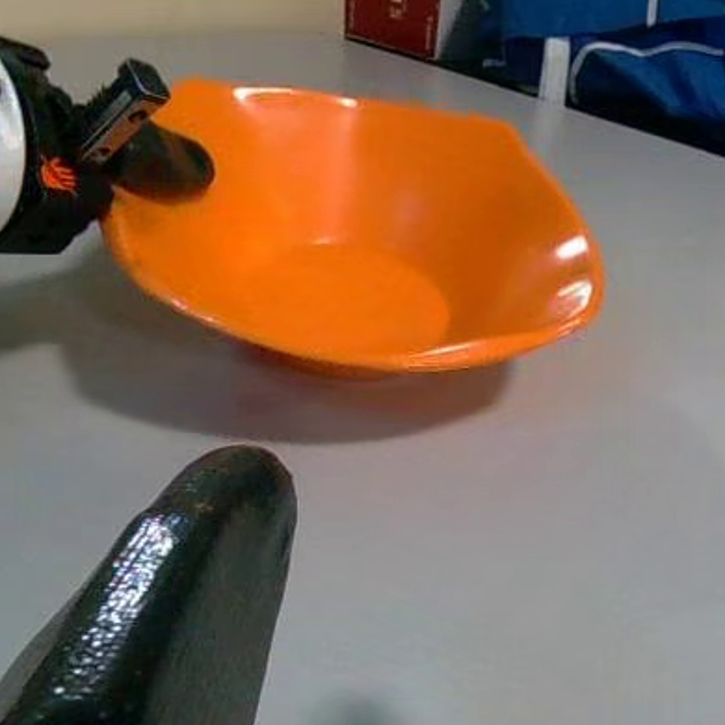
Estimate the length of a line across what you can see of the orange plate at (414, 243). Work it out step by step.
Real span ≈ 18.0 cm
Edges: (115, 202), (601, 270)
Span in the image = sqrt((601 - 115)^2 + (270 - 202)^2) = 491 px
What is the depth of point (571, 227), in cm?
32.0
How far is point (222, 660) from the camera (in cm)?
7.2
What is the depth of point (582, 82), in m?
0.766
